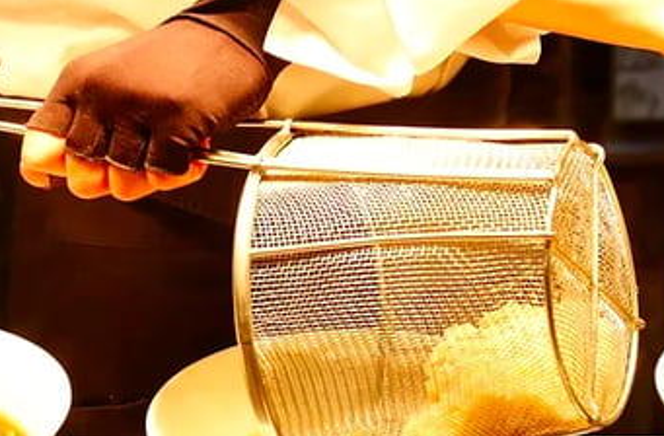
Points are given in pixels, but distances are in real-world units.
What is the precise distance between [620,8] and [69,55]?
1.62 feet

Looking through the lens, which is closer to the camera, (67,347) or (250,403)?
(250,403)

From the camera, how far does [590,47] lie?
2.45m

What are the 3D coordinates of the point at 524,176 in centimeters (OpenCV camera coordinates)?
(13, -3, 100)

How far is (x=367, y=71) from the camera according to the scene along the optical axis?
3.81ft

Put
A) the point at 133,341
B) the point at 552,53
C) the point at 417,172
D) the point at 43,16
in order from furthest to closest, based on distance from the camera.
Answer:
the point at 552,53
the point at 133,341
the point at 43,16
the point at 417,172

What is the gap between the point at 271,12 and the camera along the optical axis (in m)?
1.18

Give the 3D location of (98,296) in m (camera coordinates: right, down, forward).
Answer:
(-0.25, 0.08, 1.57)

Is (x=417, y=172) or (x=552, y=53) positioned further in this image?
(x=552, y=53)

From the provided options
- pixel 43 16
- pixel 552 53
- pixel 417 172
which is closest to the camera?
pixel 417 172

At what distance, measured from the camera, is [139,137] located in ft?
3.34

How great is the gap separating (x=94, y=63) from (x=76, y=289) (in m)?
0.60

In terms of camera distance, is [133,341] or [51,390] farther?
[133,341]

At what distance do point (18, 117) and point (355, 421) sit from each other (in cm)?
76

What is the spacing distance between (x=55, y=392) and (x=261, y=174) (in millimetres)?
282

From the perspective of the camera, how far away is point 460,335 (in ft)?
3.36

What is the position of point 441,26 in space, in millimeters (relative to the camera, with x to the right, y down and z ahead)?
(87, -153, 1158)

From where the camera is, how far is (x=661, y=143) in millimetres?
2453

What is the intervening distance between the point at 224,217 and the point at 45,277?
0.23 m

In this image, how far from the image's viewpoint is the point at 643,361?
2.31 meters

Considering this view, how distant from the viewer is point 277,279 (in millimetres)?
1009

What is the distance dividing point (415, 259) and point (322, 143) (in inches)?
4.3

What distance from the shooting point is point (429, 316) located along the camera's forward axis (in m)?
1.04
